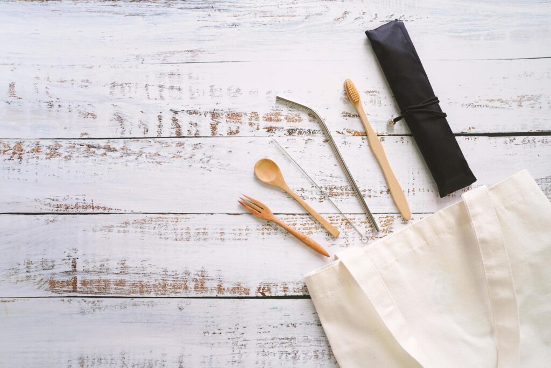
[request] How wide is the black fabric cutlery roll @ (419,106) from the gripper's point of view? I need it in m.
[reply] Probably around 0.056 metres.
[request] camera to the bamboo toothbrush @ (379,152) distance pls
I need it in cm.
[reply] Roughly 55.2 centimetres.
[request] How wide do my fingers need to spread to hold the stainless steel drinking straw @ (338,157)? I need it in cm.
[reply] 0.6 centimetres, roughly.
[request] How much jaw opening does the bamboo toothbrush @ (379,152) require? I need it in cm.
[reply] Around 1.4 centimetres across.
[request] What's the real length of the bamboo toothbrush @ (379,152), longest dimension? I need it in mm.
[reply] 191 millimetres or so.
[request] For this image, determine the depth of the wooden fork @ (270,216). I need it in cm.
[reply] Close to 54.8 centimetres.
